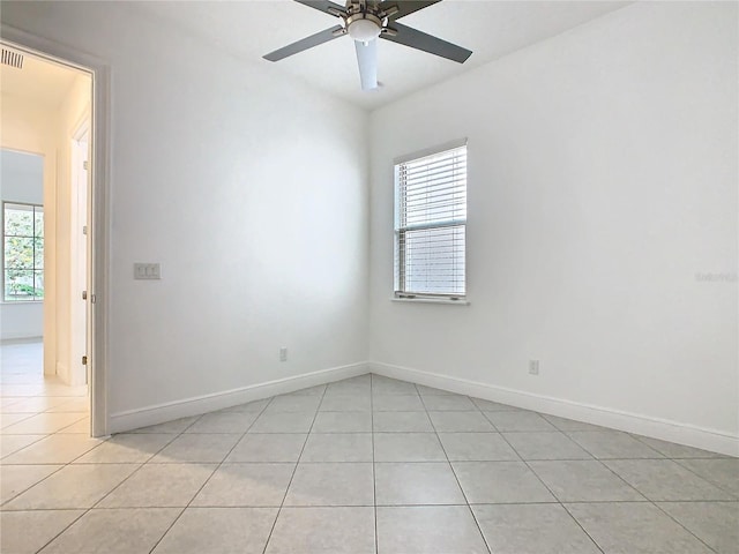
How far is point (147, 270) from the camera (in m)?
2.707
